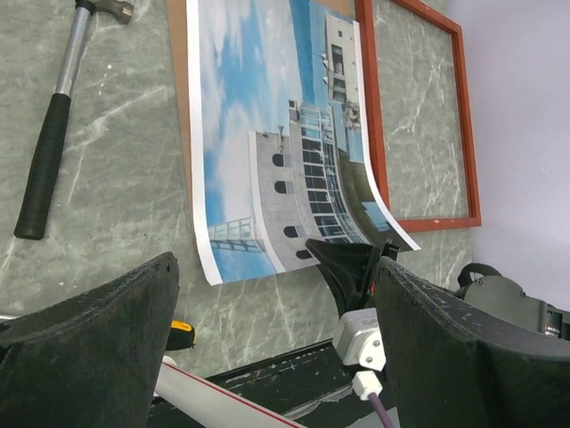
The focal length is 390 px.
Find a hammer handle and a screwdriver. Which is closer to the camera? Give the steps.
Hammer handle: pixel (47, 155), depth ≈ 32.1 cm
Screwdriver: pixel (181, 339), depth ≈ 36.5 cm
Comparison: 32.1 < 36.5
Answer: hammer handle
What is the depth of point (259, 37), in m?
0.49
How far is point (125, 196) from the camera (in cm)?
37.1
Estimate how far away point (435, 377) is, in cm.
8.6
